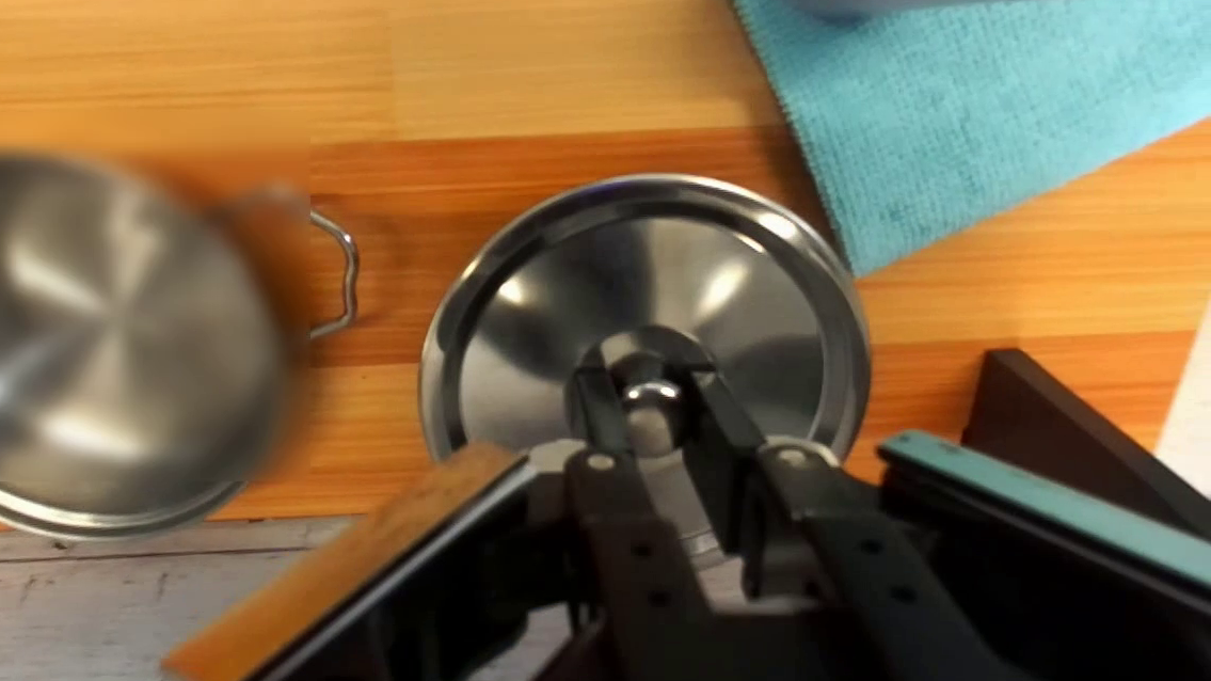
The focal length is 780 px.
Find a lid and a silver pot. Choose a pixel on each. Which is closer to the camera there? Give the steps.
Lid: at (653, 250), depth ≈ 17.6 cm
Silver pot: at (70, 351), depth ≈ 21.0 cm
Compare the depths: 17.6 < 21.0
Closer to the camera: lid
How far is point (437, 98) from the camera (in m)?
0.19
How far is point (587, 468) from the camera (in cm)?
12.6
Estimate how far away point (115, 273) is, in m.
0.20
